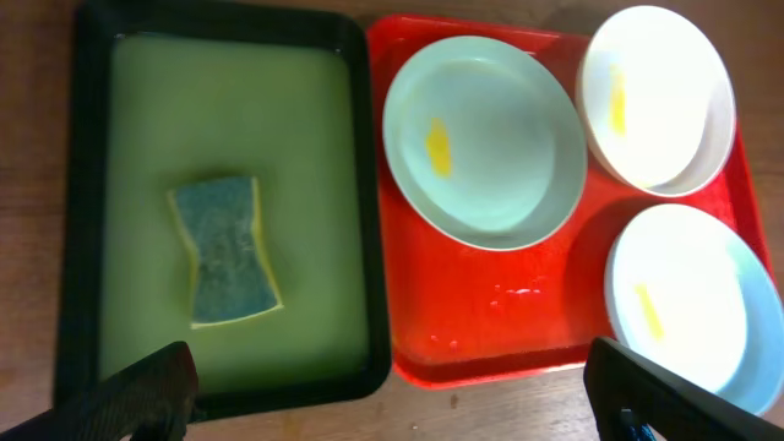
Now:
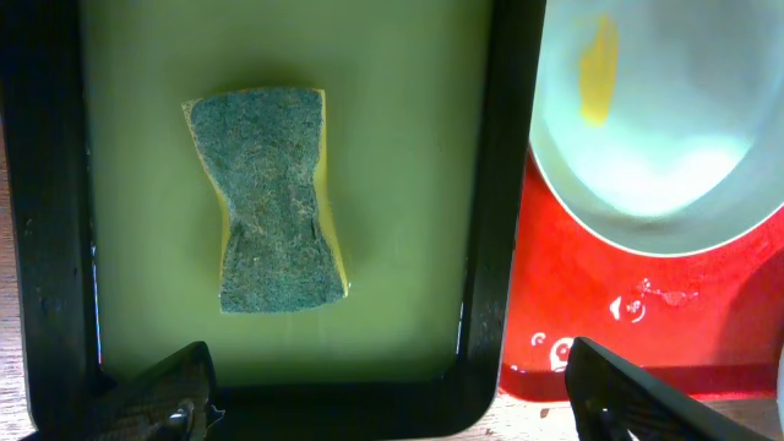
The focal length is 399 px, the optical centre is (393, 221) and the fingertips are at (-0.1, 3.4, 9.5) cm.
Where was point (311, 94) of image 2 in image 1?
[246, 179]
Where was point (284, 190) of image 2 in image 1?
[233, 236]
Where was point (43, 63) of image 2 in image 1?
[85, 175]
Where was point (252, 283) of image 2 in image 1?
[213, 300]
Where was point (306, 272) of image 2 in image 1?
[250, 287]
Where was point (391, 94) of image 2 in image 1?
[299, 178]
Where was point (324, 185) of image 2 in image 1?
[259, 234]
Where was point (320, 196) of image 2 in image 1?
[257, 240]
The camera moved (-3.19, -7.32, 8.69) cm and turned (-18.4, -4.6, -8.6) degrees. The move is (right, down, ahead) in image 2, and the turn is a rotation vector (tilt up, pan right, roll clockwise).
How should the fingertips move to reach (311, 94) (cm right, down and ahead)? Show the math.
In image 1: (246, 179)
Lens distortion: small
Without the rotation = (246, 179) rotated by (18.4, 4.6, 8.6) degrees = (287, 22)
Parallax in y = 22 - 94 = -72 px
Pixels from centre = 22 - 221 = -199 px
Depth = (focal length * move down - pixels from centre * move ahead) / parallax = (399 * (-7.32) - (-199) * 8.69) / (-72) = (-2920.68 - (-1729.31)) / (-72) = -1191.37 / (-72) = 16.5 cm
Right of the camera = (x - centre x) * depth / focal length = (311 - 393) * 16.5 / 399 = -3.4 cm
Down from the camera = (y - centre y) * depth / focal length = (94 - 221) * 16.5 / 399 = -5.3 cm
Offset = (right, down, depth) - fingertips = (-3.4, -5.3, 16.5) - (-0.1, 3.4, 9.5) = (-3.3, -8.7, 7.0) cm
If I closed now, would that point be between the fingertips? no
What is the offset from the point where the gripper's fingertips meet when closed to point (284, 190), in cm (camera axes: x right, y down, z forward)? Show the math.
In image 1: (233, 236)
Lens distortion: small
Without the rotation = (233, 236) rotated by (18.4, 4.6, 8.6) degrees = (272, 84)
Parallax in y = 84 - 190 = -106 px
Pixels from centre = 84 - 221 = -137 px
Depth = (focal length * move down - pixels from centre * move ahead) / parallax = (399 * (-7.32) - (-137) * 8.69) / (-106) = (-2920.68 - (-1190.53)) / (-106) = -1730.15 / (-106) = 16.3 cm
Right of the camera = (x - centre x) * depth / focal length = (284 - 393) * 16.3 / 399 = -4.5 cm
Down from the camera = (y - centre y) * depth / focal length = (190 - 221) * 16.3 / 399 = -1.3 cm
Offset = (right, down, depth) - fingertips = (-4.5, -1.3, 16.3) - (-0.1, 3.4, 9.5) = (-4.4, -4.7, 6.8) cm
If I closed now, would that point be between the fingertips? no
